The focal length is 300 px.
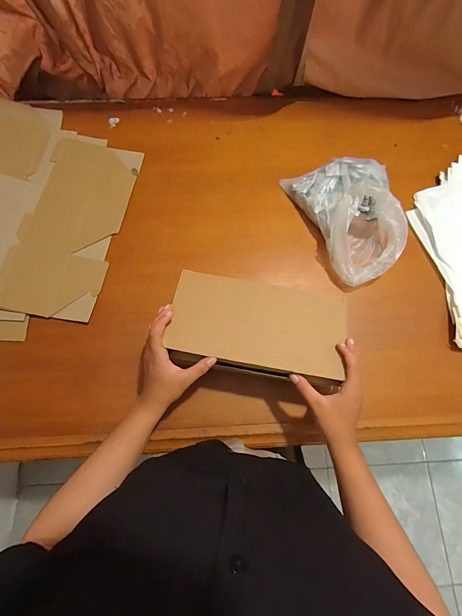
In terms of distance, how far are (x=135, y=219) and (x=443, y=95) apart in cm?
79.7

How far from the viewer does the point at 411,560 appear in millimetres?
321

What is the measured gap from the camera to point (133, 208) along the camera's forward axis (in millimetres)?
631

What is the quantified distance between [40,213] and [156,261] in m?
0.261

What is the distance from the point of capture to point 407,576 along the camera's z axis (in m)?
0.306

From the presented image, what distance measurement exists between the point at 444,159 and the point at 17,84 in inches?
40.76

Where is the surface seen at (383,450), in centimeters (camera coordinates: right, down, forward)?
(61.6, 57.6, 119.8)

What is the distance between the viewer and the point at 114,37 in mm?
613

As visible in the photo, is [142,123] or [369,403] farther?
[142,123]

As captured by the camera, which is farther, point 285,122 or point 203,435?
point 285,122

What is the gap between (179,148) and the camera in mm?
675

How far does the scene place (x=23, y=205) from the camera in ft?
2.189

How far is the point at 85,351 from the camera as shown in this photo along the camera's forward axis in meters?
0.551

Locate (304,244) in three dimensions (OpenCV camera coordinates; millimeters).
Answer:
(151, -130, 610)

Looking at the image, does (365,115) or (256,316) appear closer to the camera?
(256,316)

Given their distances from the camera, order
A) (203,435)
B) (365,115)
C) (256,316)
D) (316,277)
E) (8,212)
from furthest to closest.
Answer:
1. (365,115)
2. (8,212)
3. (316,277)
4. (203,435)
5. (256,316)

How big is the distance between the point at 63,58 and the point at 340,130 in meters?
0.697

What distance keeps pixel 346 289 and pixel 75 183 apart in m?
0.603

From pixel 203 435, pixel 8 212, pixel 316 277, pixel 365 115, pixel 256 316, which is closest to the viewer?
pixel 256 316

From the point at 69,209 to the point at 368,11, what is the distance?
0.710 meters

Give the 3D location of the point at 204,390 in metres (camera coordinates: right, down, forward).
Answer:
(-0.048, 0.147, 0.529)

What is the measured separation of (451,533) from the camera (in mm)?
1113

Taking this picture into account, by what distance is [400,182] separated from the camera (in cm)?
65.8
